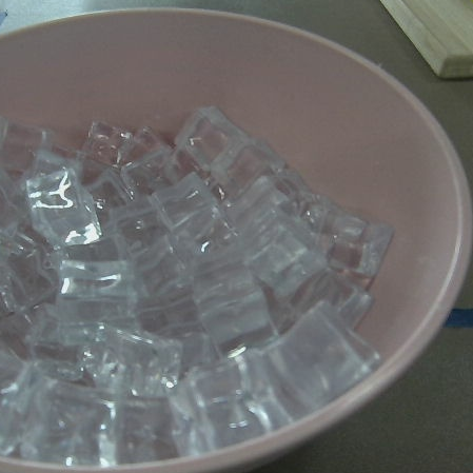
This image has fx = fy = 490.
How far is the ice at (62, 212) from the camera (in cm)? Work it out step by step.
True span ≈ 2.8 cm
Edge pixels: (54, 173), (70, 244)
Span in the image = sqrt((70 - 54)^2 + (244 - 173)^2) = 73 px
Distance = focal length * true span / span in the image = 490 * 2.8 / 73 = 18.8 cm
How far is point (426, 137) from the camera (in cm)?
15.8
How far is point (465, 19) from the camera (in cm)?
37.9
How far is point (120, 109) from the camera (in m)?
0.24
